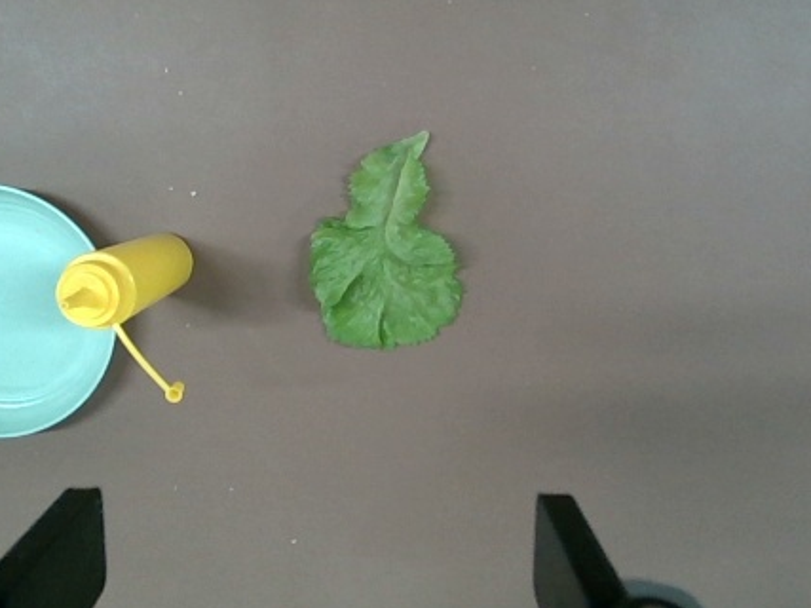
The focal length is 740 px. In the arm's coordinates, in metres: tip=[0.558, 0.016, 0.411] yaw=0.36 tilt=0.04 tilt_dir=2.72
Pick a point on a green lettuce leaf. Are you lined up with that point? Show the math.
Green lettuce leaf: at (390, 291)
Spot straight below the gripper: (370, 273)
Gap right in the image ≈ 0.016 m
Gap up in the image ≈ -0.015 m
Image right, in the arm's axes = (cos(yaw), sin(yaw)) = (cos(0.36), sin(0.36)) = (0.936, 0.352)
Image up, in the arm's axes = (-sin(yaw), cos(yaw)) = (-0.352, 0.936)
Move = gap right × image right + gap up × image up = 0.016 × (0.936, 0.352) + (-0.015) × (-0.352, 0.936) = (0.020, -0.008) m
Goal = tip + move = (0.558, 0.016) + (0.020, -0.008) = (0.578, 0.008) m
Length of the move = √(0.020² + (-0.008)²) = 0.022 m
Lined up (within 0.02 m)? 0.022 ≥ 0.02, so no
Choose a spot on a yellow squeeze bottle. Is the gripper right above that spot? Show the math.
Yellow squeeze bottle: at (114, 282)
Spot straight below the gripper: (370, 273)
Gap right in the image ≈ -0.145 m
Gap up in the image ≈ 0.014 m
Image right, in the arm's axes = (cos(yaw), sin(yaw)) = (cos(0.36), sin(0.36)) = (0.936, 0.352)
Image up, in the arm's axes = (-sin(yaw), cos(yaw)) = (-0.352, 0.936)
Move = gap right × image right + gap up × image up = -0.145 × (0.936, 0.352) + 0.014 × (-0.352, 0.936) = (-0.141, -0.038) m
Goal = tip + move = (0.558, 0.016) + (-0.141, -0.038) = (0.417, -0.022) m
Length of the move = √((-0.141)² + (-0.038)²) = 0.146 m
Lined up (within 0.02 m)? 0.146 ≥ 0.02, so no
